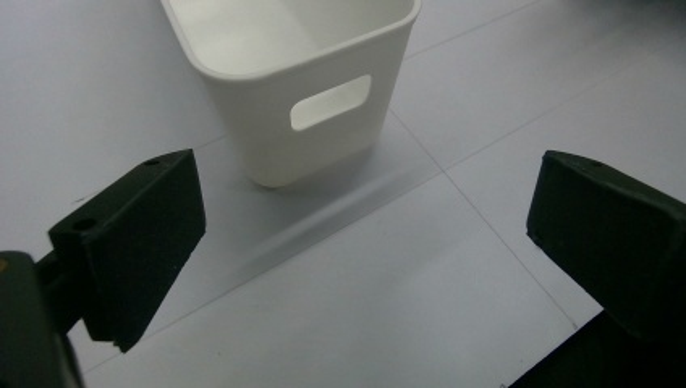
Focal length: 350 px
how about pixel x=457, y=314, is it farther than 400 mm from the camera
no
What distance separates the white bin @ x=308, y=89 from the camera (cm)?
14.1 cm
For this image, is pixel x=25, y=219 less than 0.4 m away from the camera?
yes
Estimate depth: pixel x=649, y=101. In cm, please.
24.9 cm
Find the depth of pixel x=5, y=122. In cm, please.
22.5 cm
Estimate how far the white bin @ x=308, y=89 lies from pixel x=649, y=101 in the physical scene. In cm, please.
25.8 cm
